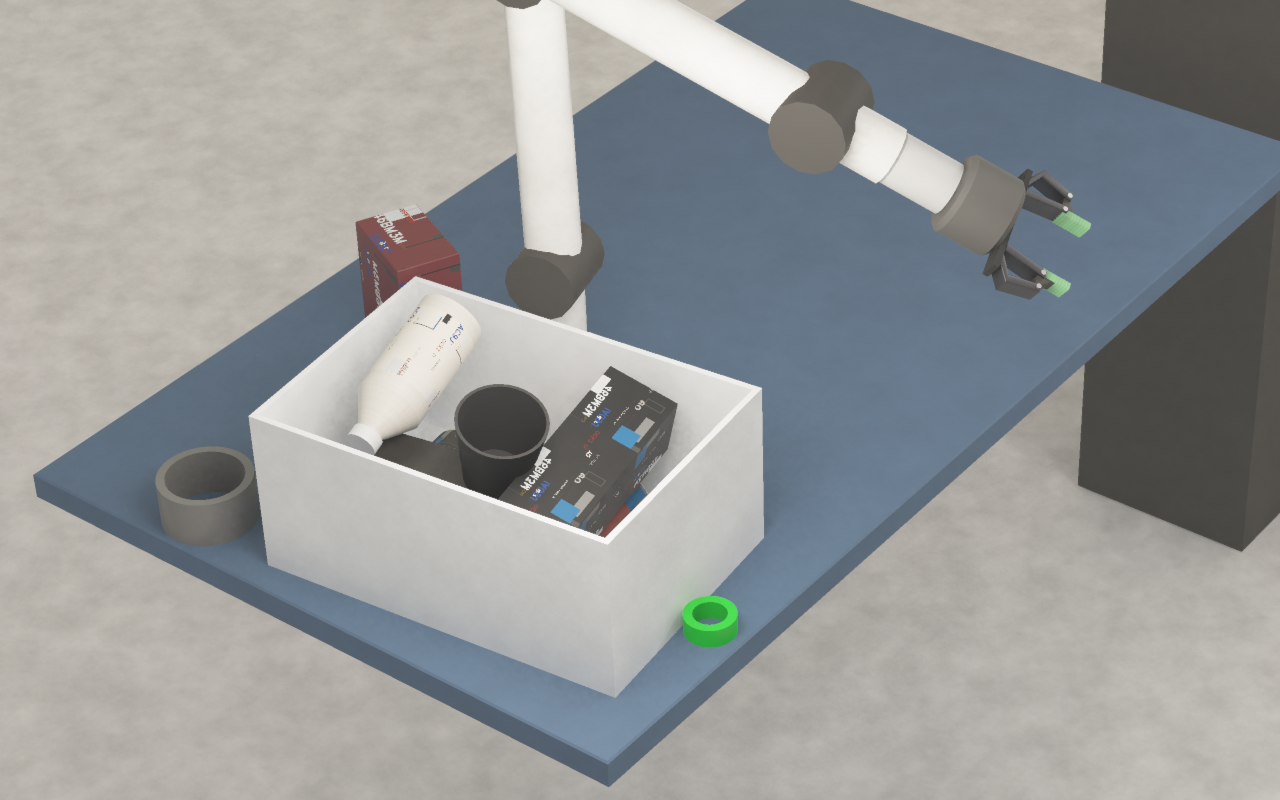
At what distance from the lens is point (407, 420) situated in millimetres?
2851

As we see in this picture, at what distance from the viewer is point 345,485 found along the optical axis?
2.804 meters

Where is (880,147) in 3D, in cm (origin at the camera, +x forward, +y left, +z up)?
(272.2, -20.7, 21.8)

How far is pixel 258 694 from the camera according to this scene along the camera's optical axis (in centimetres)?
400.9

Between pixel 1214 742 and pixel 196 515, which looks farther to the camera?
pixel 1214 742

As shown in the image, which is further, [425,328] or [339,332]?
[339,332]

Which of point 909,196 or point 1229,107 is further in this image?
point 1229,107

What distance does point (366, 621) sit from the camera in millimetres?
2853

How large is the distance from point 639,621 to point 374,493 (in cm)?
26.1

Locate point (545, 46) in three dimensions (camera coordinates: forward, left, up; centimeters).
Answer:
(285.2, 8.5, 31.9)

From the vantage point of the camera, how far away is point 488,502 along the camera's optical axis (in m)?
2.711

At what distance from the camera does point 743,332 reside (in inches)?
126.35

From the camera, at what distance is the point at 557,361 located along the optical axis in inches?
116.15

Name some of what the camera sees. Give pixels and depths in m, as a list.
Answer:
- cup (499, 436): 2.826 m

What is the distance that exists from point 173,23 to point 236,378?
7.909ft

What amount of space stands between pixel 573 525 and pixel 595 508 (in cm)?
3.3

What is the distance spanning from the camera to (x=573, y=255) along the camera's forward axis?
117.67 inches

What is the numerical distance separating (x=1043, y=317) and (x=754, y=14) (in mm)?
713
